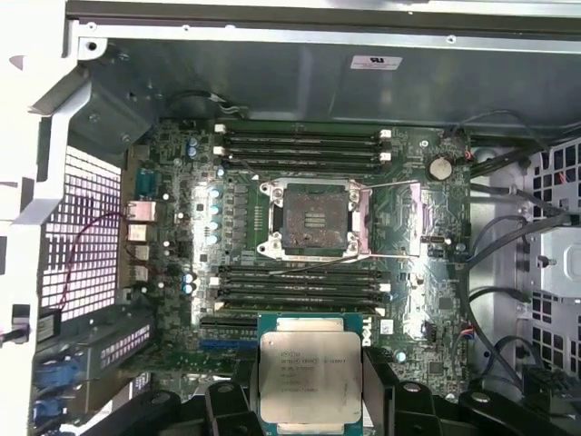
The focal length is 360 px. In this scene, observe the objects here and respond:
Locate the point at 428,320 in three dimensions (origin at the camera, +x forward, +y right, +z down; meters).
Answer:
(0.327, 0.127, 0.088)

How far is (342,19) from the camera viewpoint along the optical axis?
185 millimetres

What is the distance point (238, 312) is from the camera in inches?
12.86

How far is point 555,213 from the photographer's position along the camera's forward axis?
12.08 inches

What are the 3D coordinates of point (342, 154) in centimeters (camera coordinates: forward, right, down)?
(33.2, 4.9, -6.3)

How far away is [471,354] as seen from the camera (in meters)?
0.334

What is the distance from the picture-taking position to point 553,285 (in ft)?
0.808

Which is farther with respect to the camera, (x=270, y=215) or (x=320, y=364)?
(x=270, y=215)

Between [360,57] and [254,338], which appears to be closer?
[360,57]

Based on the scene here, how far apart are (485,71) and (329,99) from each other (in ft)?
0.365

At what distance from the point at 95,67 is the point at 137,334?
19.9 centimetres

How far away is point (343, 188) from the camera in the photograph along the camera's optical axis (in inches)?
13.03

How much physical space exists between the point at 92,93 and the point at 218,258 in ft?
0.567

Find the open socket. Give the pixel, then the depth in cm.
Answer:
(313, 221), 32.9 cm

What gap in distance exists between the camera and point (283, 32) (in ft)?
0.614

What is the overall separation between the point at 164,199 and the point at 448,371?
0.994ft

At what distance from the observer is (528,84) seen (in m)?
0.241

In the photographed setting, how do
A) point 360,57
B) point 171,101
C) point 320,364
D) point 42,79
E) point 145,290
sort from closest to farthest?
point 320,364, point 42,79, point 360,57, point 171,101, point 145,290
